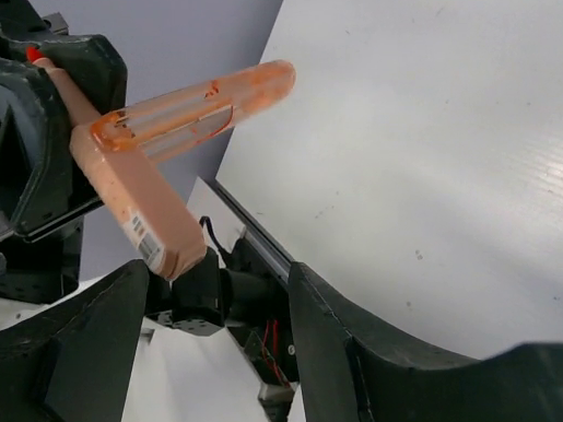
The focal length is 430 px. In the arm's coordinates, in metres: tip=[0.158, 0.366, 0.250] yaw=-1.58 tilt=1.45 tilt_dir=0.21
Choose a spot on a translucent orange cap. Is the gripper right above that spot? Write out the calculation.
Translucent orange cap: at (173, 121)
Where the gripper would land: (562, 333)
Gap right in the image ≈ 0.031 m, after correcting for the viewing angle (in raw pixels, the point is left of the landing spot)
Gap up in the image ≈ 0.030 m
Image right, in the arm's axes = (cos(yaw), sin(yaw)) = (cos(-1.58), sin(-1.58)) = (-0.009, -1.000)
Image up, in the arm's axes = (-sin(yaw), cos(yaw)) = (1.000, -0.009)
Move = gap right × image right + gap up × image up = 0.031 × (-0.009, -1.000) + 0.030 × (1.000, -0.009) = (0.030, -0.031) m
New position = tip + move = (0.158, 0.366) + (0.030, -0.031) = (0.188, 0.335) m
Distance to move = √(0.030² + (-0.031)²) = 0.043 m
Lined up (within 0.02 m)? 0.043 ≥ 0.02, so no
